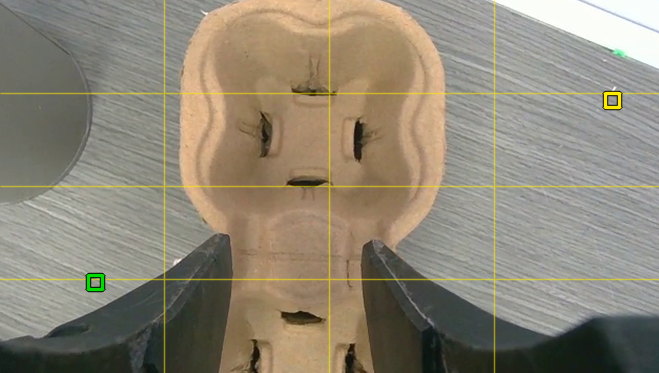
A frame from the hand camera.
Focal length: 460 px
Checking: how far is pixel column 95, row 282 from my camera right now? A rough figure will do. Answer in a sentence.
The estimated depth of pixel column 95, row 282 from the camera is 25 cm.
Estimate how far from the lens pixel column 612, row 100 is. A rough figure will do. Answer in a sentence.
The camera is separated from pixel column 612, row 100 by 27 cm.
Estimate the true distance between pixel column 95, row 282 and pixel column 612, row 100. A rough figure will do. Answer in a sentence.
Pixel column 612, row 100 lies at a distance from pixel column 95, row 282 of about 32 cm.
